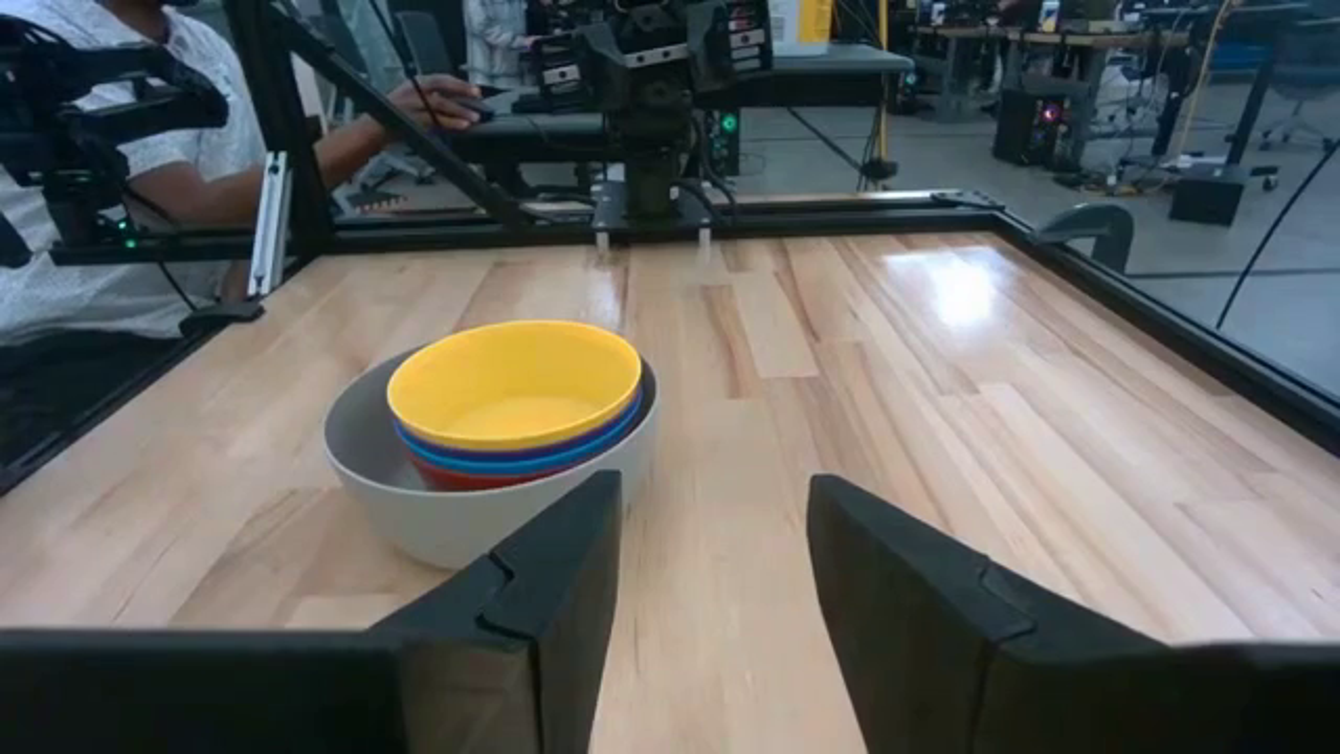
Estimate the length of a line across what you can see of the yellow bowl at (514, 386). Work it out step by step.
True size ~ 11.5 cm
Edges: (388, 385), (635, 385)
Size in pixels = 635 - 388 = 247 px
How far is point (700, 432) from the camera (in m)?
0.403
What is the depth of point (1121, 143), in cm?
390.4
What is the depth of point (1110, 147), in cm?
389.2
